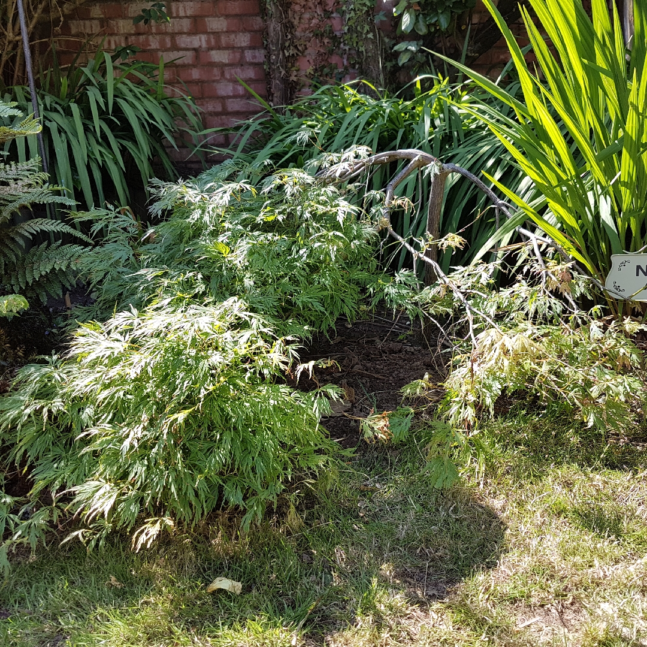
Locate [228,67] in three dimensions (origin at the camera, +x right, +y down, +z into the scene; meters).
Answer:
(-0.61, -1.65, 3.83)

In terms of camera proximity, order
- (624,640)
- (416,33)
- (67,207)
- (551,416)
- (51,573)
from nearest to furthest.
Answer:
1. (624,640)
2. (51,573)
3. (551,416)
4. (67,207)
5. (416,33)

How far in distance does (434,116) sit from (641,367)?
166 cm

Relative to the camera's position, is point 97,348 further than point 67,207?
No

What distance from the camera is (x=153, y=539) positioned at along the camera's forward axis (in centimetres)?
146

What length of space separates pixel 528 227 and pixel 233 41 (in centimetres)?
235

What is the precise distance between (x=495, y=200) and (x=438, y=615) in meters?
1.51

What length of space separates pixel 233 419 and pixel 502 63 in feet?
11.0

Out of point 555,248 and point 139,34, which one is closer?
point 555,248

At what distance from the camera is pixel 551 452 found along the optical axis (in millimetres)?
1883

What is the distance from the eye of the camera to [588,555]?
4.96 ft

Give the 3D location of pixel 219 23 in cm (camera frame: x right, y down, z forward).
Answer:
(-66, -191, 376)

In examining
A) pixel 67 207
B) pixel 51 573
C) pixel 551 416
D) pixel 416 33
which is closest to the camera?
pixel 51 573

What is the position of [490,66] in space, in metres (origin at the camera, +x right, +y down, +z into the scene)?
(1.08, -1.66, 3.83)

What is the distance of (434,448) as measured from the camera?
170 centimetres

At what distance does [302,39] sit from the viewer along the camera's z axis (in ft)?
12.0

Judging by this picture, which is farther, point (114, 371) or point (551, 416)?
point (551, 416)

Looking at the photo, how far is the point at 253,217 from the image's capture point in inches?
82.4

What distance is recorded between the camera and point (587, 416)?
1741 millimetres

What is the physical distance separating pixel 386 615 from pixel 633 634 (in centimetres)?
54

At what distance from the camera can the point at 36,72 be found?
3619 mm

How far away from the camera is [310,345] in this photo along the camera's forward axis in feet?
7.69

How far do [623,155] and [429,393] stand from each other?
99cm
